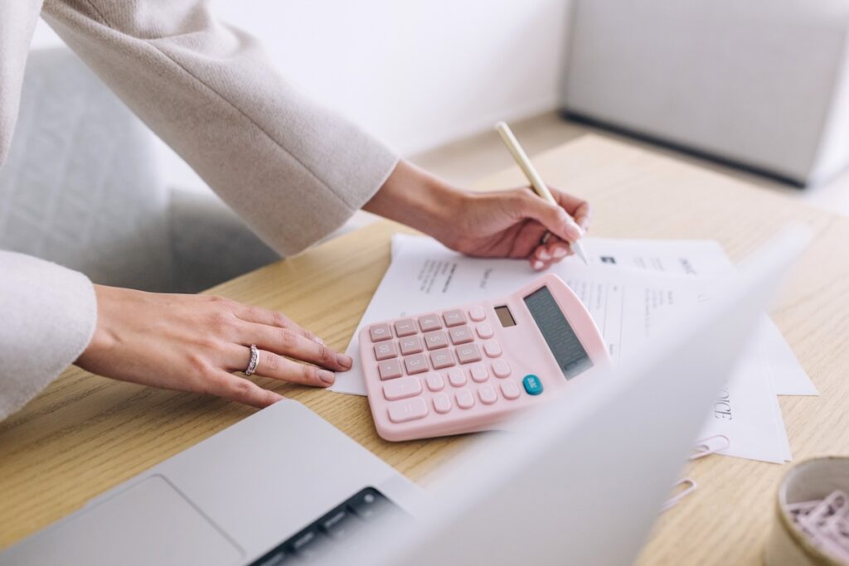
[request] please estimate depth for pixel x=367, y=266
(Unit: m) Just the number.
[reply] 0.782
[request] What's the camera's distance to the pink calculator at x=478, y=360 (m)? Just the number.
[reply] 0.640
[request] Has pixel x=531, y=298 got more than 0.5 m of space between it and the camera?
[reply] yep
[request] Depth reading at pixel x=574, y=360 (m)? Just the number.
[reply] 0.625
